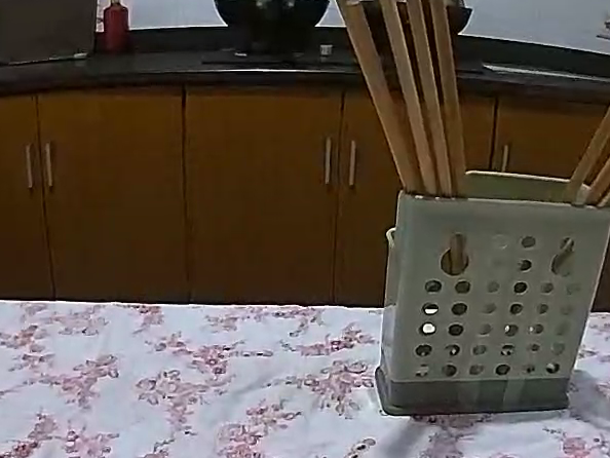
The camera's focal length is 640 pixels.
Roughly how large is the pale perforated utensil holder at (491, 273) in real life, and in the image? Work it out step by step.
True size ≈ 15.7 cm
Edge pixels: (486, 411), (506, 175)
Size in pixels = √((506 − 486)² + (411 − 175)²) = 237 px
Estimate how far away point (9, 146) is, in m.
1.462
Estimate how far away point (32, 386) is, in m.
0.407
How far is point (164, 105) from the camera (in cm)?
145.2
